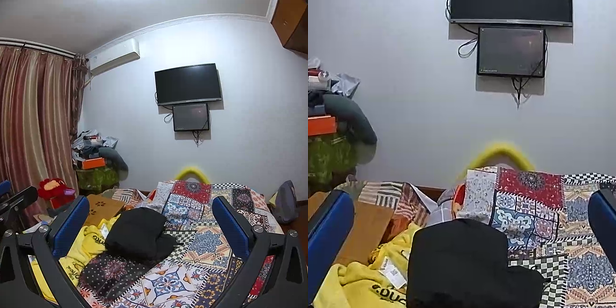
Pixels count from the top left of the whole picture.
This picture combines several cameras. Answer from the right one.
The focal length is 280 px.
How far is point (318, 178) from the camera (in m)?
1.417
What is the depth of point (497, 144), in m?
1.731
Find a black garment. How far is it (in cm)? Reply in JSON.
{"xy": [471, 271], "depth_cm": 48.5}
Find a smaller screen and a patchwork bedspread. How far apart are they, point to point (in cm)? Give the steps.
Smaller screen: pixel (510, 51), depth: about 157.6 cm
Patchwork bedspread: pixel (585, 275), depth: about 49.9 cm
Difference across the image: about 70.6 cm
Depth difference = 157.6 - 49.9 = 107.7 cm
Straight-line distance = sqrt(difference across the image^2 + depth difference^2) = sqrt(70.6^2 + 107.7^2) = 128.8 cm
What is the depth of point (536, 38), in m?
1.546
